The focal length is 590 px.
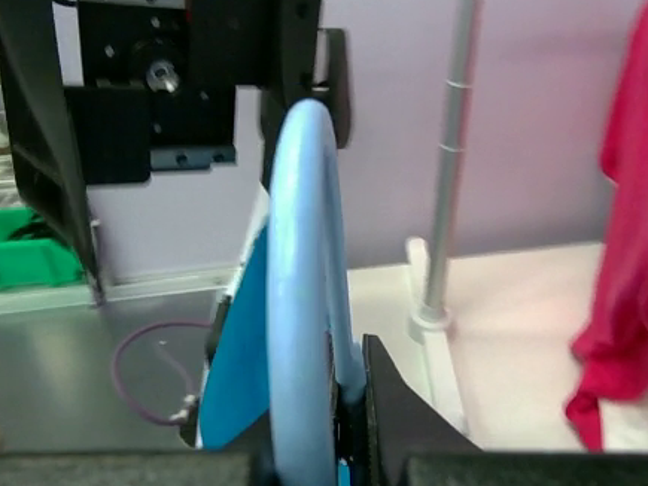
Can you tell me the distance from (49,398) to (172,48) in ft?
1.840

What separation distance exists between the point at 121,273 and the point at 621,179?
0.700 metres

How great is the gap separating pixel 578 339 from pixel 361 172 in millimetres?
368

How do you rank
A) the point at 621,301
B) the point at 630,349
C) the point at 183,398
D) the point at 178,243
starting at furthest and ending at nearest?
the point at 178,243, the point at 183,398, the point at 630,349, the point at 621,301

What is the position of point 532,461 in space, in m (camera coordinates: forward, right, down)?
(0.033, 0.012, 0.013)

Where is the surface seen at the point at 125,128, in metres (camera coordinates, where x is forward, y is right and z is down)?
(0.279, -0.092, -0.053)

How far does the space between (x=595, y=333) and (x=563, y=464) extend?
0.672m

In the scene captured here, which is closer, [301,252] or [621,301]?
[301,252]

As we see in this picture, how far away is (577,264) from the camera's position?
834mm

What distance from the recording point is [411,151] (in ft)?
2.709

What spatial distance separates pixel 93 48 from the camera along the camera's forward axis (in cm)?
26.9

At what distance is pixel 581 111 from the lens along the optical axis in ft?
2.663

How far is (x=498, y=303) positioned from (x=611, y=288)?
0.647 feet

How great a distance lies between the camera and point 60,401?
693mm

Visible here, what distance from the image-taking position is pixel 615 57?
774 mm

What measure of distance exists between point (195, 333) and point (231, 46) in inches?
21.79

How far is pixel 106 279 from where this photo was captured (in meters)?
0.877

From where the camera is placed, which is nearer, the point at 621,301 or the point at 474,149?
the point at 621,301

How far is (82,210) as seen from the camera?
9.00 inches

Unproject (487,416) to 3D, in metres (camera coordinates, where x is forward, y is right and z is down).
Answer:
(0.610, 0.177, 0.187)

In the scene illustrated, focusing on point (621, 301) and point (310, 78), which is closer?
point (310, 78)

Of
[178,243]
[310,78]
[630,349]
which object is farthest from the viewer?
[178,243]

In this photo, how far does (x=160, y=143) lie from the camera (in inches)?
11.74
